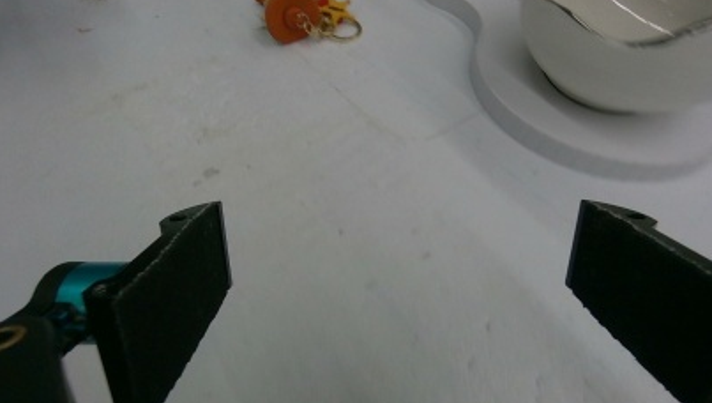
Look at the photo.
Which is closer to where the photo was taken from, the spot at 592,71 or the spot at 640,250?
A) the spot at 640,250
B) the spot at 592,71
A) the spot at 640,250
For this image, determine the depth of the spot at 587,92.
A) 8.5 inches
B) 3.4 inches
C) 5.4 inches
A) 8.5 inches
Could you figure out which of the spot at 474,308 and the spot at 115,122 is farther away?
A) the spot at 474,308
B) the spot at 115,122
B) the spot at 115,122
